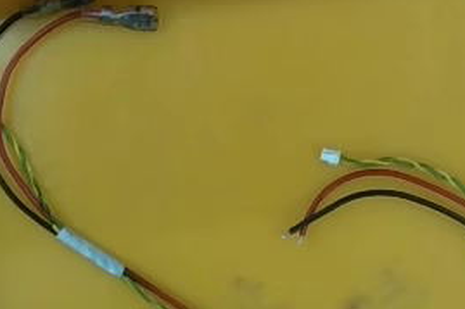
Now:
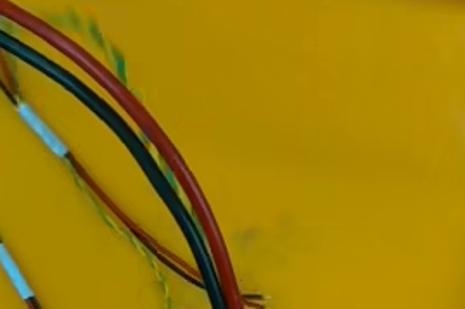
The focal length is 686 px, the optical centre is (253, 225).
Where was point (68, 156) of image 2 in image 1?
[126, 273]
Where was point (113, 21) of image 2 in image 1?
[131, 112]
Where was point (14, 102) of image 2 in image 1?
[53, 231]
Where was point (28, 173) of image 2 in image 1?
[91, 301]
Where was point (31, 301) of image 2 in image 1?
out of view
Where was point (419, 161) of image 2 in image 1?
out of view
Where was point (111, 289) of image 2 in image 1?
out of view
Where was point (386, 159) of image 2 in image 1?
out of view
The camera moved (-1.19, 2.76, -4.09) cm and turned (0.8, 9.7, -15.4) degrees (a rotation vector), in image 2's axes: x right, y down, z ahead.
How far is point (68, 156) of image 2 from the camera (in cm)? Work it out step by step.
In image 1: (126, 273)
Lens distortion: small
Without the rotation = (126, 273) rotated by (-0.8, -9.7, 15.4) degrees = (-8, 232)
Shift in x = -8 − 68 = -76 px
Pixels from centre = -8 − 253 = -261 px
Depth = (focal length × move right − pixels from centre × move ahead) ÷ shift = (686 × (-1.19) − (-261) × (-4.09)) ÷ (-76) = (-816.34 − 1067.49) ÷ (-76) = -1883.83 ÷ (-76) = 24.8 cm
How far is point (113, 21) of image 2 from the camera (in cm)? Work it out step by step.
In image 1: (131, 112)
Lens distortion: small
Without the rotation = (131, 112) rotated by (-0.8, -9.7, 15.4) degrees = (43, 72)
Shift in x = 43 − 113 = -70 px
Pixels from centre = 43 − 253 = -210 px
Depth = (focal length × move right − pixels from centre × move ahead) ÷ shift = (686 × (-1.19) − (-210) × (-4.09)) ÷ (-70) = (-816.34 − 858.9) ÷ (-70) = -1675.24 ÷ (-70) = 23.9 cm
